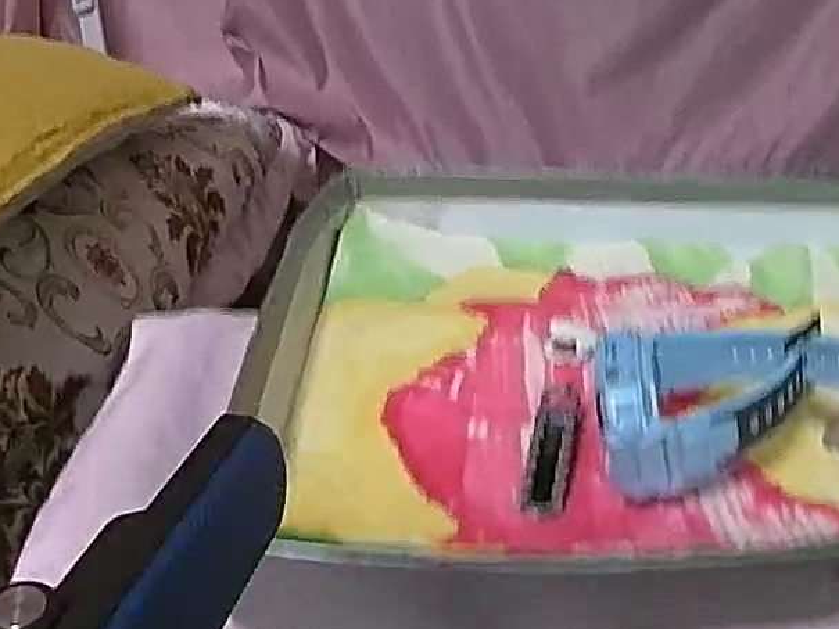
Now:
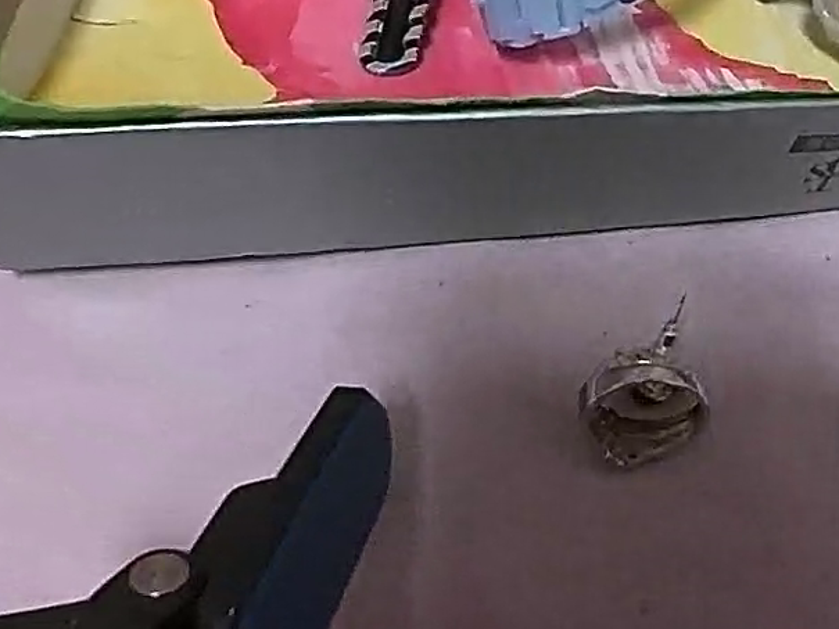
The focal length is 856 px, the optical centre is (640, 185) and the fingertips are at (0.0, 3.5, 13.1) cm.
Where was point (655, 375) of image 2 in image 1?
out of view
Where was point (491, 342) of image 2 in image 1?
out of view
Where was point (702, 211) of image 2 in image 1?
[775, 616]
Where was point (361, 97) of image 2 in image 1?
[526, 547]
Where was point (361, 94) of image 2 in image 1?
[524, 542]
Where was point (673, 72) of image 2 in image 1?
[756, 514]
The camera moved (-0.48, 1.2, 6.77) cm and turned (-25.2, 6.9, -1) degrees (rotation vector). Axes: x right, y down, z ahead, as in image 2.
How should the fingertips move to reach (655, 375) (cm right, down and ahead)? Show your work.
Same point in image 1: out of view, so can't triangulate
Depth by eye ≈ 14.2 cm
Right of the camera = (x - centre x) × depth / focal length = (655 - 640) × 14.2 / 856 = 0.2 cm
Down from the camera = (y - centre y) × depth / focal length = (375 - 185) × 14.2 / 856 = 3.2 cm
Offset = (right, down, depth) - fingertips = (0.2, 3.2, 14.2) - (0.0, 3.5, 13.1) = (0.2, -0.3, 1.1) cm
Between the fingers? maybe
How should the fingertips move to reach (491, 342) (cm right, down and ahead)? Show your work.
Same point in image 1: out of view, so can't triangulate
Depth by eye ≈ 14.3 cm
Right of the camera = (x - centre x) × depth / focal length = (491 - 640) × 14.3 / 856 = -2.5 cm
Down from the camera = (y - centre y) × depth / focal length = (342 - 185) × 14.3 / 856 = 2.6 cm
Offset = (right, down, depth) - fingertips = (-2.5, 2.6, 14.3) - (0.0, 3.5, 13.1) = (-2.5, -0.9, 1.2) cm
Between the fingers? maybe
